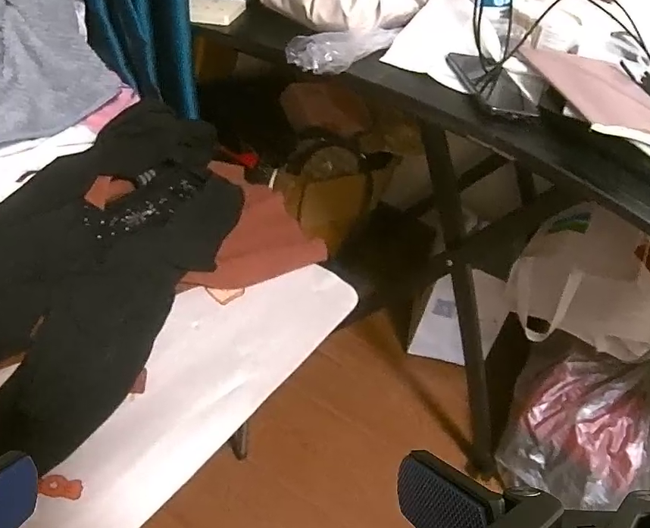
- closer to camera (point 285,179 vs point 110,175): point 110,175
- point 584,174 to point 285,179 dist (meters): 0.58
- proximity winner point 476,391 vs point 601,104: point 601,104
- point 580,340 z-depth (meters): 0.96
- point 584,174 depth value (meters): 0.57
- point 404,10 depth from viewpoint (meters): 0.71
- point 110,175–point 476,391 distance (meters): 0.69
